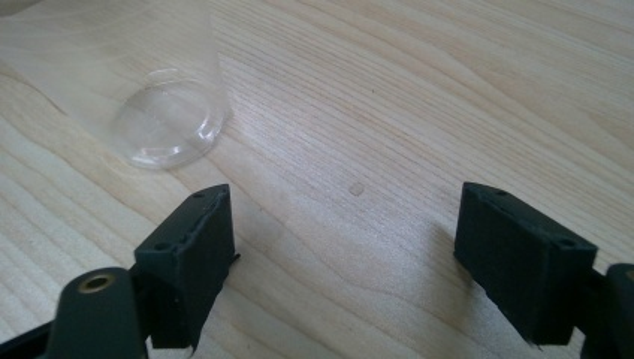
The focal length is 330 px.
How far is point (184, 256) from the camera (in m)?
0.062
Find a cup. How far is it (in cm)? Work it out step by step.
Pixel: (117, 56)
Endpoints: (32, 84), (222, 84)
Apparent size = 222 - 32 = 190 px
Physical size: about 8.3 cm
Distance from the camera = focal length * physical size / apparent size = 330 * 8.3 / 190 = 14.4 cm
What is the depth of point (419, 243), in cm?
10.4
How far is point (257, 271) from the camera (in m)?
0.099
